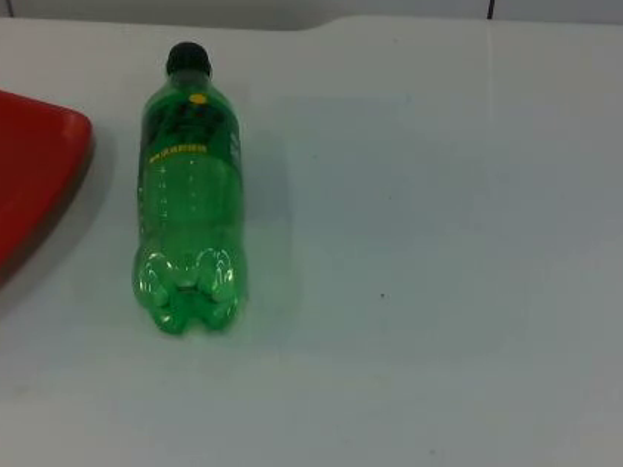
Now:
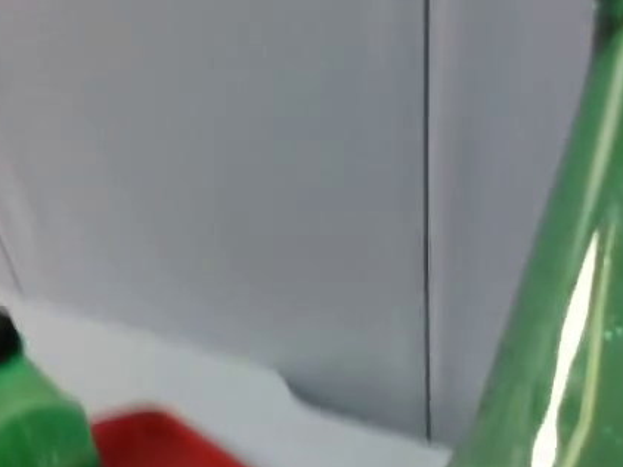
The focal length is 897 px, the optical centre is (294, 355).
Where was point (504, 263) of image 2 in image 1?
out of view
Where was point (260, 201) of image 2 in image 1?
out of view
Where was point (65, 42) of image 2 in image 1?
out of view
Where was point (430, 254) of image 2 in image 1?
out of view
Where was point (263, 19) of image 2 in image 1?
out of view
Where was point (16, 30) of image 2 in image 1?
out of view
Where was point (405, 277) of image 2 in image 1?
out of view
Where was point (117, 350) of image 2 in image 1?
out of view
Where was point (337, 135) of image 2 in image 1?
out of view
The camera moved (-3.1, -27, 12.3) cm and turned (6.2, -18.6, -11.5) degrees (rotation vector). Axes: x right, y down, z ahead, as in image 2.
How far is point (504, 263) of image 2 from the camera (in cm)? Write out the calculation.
Same point in image 1: out of view, so can't triangulate
Depth by eye: about 56.3 cm
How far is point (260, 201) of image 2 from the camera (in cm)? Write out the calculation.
Same point in image 1: out of view, so can't triangulate
Depth by eye: about 62.2 cm
